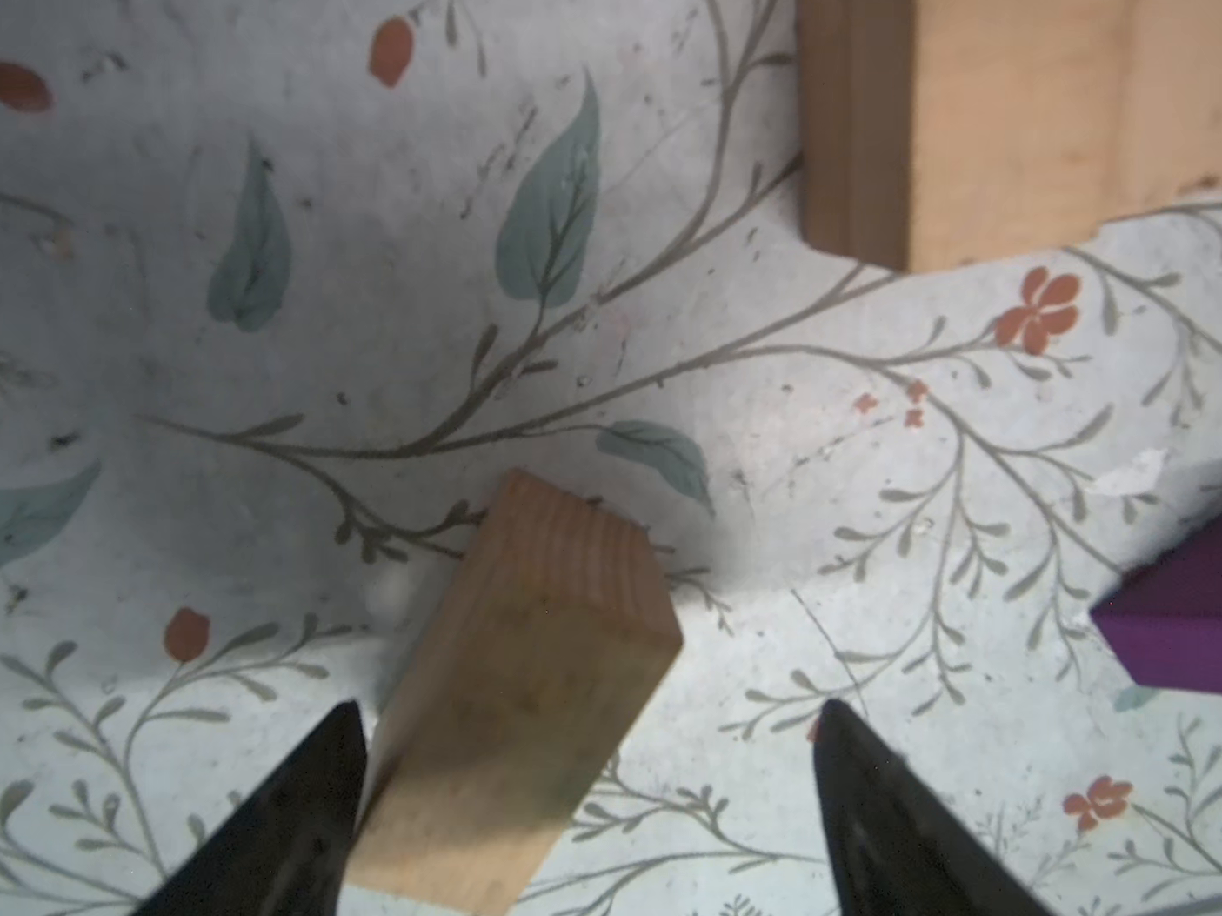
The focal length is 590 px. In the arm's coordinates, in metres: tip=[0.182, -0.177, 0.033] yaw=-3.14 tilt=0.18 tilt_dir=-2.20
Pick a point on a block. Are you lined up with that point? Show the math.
Block: at (550, 645)
Where the gripper would land: (584, 741)
Gap right in the picture ≈ -0.006 m
Gap up in the picture ≈ 0.022 m
Picture right, in the arm's axes = (cos(yaw), sin(yaw)) = (cos(-3.14), sin(-3.14)) = (-1.000, -0.002)
Picture up, in the arm's axes = (-sin(yaw), cos(yaw)) = (0.002, -1.000)
Move = gap right × picture right + gap up × picture up = -0.006 × (-1.000, -0.002) + 0.022 × (0.002, -1.000) = (0.006, -0.022) m
New position = tip + move = (0.182, -0.177) + (0.006, -0.022) = (0.188, -0.199) m
Distance to move = √(0.006² + (-0.022)²) = 0.023 m
Lined up (within 0.02 m)? 0.023 ≥ 0.02, so no
